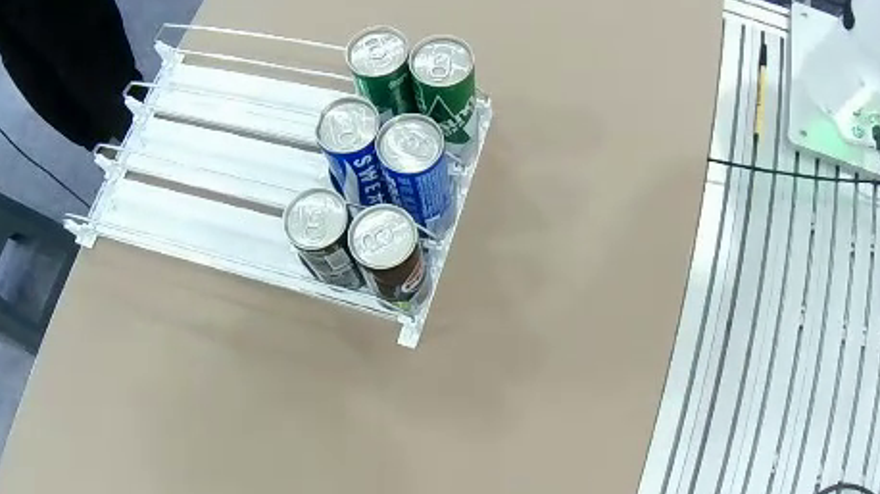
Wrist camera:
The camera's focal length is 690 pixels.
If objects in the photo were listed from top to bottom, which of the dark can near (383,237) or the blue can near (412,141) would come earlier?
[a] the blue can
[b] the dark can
[a]

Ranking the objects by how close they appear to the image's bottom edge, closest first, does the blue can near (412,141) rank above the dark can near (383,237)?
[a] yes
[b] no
[b]

